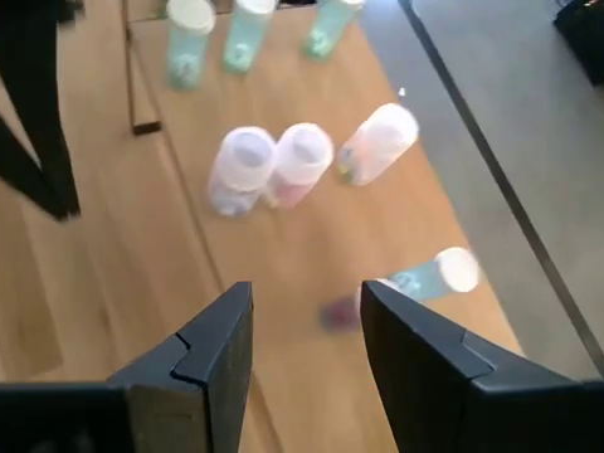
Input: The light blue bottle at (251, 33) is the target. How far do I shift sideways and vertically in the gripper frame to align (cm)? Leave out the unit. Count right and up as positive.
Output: -3, 8
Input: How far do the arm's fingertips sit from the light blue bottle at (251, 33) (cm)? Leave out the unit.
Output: 22
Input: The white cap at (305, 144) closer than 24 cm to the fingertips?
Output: Yes
